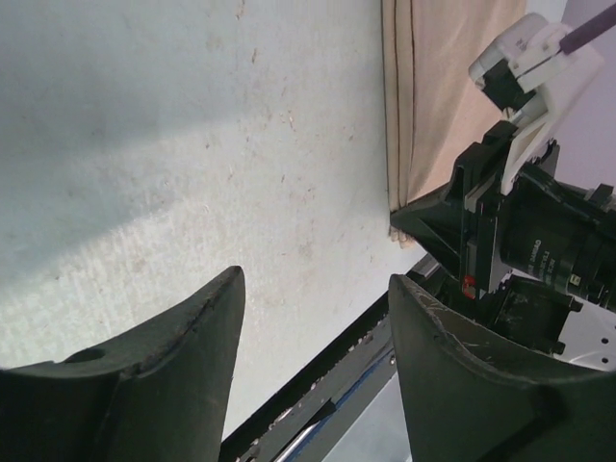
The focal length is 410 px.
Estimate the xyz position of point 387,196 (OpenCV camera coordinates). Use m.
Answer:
(0.062, -0.027, 0.320)

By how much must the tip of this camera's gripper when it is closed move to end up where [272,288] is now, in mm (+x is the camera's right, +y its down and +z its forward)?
(-23, 15, 92)

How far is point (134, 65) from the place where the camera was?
0.443 feet

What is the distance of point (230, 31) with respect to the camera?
159 mm

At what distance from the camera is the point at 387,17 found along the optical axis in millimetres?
233

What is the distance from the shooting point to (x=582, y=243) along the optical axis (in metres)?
0.205

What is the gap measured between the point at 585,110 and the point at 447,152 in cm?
40.5

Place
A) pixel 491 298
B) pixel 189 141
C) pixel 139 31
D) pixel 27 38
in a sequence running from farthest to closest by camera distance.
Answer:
pixel 491 298 > pixel 189 141 > pixel 139 31 > pixel 27 38

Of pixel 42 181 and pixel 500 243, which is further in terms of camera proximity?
pixel 500 243

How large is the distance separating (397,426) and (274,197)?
534 millimetres

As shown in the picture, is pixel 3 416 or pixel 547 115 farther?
pixel 547 115

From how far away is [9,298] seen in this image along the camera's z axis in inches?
5.14

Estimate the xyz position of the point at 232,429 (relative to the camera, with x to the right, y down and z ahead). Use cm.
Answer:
(-4.7, 12.5, 26.1)

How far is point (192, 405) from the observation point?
0.293ft

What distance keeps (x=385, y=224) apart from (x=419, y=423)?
0.239 meters

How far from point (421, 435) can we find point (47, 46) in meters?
0.144

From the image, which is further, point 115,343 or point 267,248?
point 267,248

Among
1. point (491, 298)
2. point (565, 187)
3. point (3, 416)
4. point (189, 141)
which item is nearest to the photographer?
point (3, 416)

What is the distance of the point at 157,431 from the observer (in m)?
0.071

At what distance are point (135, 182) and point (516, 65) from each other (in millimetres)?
166

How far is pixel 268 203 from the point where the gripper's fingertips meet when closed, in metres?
0.074

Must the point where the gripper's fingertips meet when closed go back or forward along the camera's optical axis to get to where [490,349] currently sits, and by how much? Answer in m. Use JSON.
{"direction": "back", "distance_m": 0.071}

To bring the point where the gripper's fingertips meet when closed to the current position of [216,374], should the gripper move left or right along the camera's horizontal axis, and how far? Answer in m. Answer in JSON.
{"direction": "left", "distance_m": 0.027}

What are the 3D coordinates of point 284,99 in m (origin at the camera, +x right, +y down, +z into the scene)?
(-0.011, -0.062, 0.194)

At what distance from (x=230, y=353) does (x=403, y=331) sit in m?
0.052

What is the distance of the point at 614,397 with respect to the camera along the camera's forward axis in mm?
39

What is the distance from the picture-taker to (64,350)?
0.151 metres
